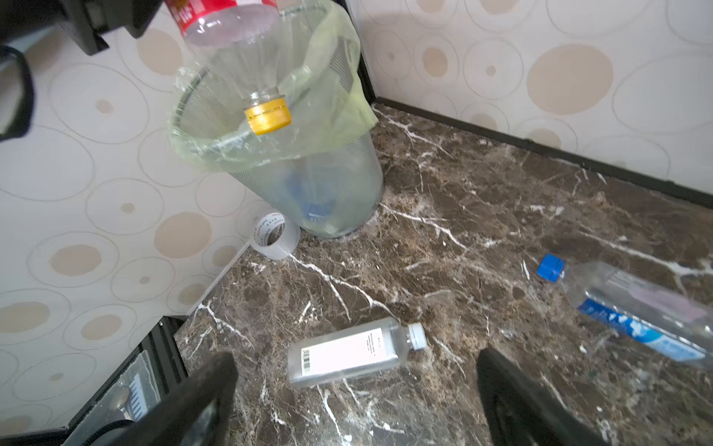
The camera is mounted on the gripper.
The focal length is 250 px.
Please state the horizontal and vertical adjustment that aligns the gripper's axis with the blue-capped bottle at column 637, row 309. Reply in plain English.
The gripper should go 0.302m to the right and 0.111m down.
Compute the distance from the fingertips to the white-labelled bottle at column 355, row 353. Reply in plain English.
About 0.273m.
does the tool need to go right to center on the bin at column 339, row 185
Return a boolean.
false
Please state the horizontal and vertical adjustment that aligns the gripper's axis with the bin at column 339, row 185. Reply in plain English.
In the gripper frame, pointing the fingers straight at the bin at column 339, row 185 calls for a shift of 0.023m to the left and 0.045m down.
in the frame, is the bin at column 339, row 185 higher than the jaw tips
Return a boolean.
True.
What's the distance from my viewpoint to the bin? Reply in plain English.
It's about 0.399m away.
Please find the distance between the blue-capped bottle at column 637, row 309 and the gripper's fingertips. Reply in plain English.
Around 0.348m to the blue-capped bottle at column 637, row 309.
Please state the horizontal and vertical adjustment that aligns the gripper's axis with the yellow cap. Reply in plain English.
That's 0.060m to the left and 0.071m up.
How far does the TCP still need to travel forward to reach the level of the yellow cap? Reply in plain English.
That'd be 0.129m.
